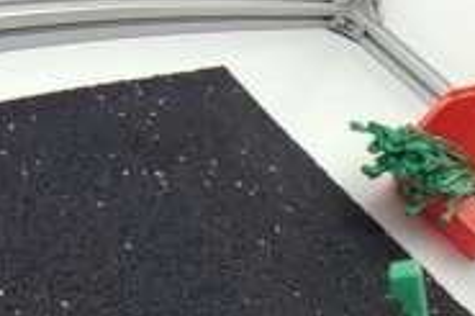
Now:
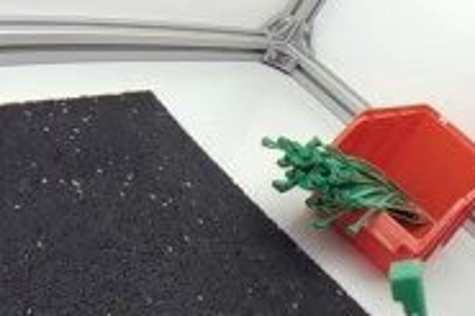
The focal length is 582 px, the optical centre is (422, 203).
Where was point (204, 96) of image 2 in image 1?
[275, 68]
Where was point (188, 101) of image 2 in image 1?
[261, 75]
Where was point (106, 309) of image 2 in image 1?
[205, 314]
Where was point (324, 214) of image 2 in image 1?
[416, 201]
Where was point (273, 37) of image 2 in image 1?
[340, 3]
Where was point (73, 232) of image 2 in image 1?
[162, 229]
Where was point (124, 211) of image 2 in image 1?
[212, 203]
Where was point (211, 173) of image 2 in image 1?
[294, 155]
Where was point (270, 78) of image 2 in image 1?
[338, 45]
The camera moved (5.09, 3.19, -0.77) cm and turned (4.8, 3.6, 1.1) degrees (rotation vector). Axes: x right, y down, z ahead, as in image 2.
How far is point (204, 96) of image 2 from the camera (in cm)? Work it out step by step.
In image 1: (275, 68)
Lens distortion: too large to triangulate
Depth ~ 68.5 cm
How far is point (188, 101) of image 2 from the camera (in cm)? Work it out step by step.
In image 1: (261, 75)
Lens distortion: too large to triangulate
Depth ~ 65.2 cm
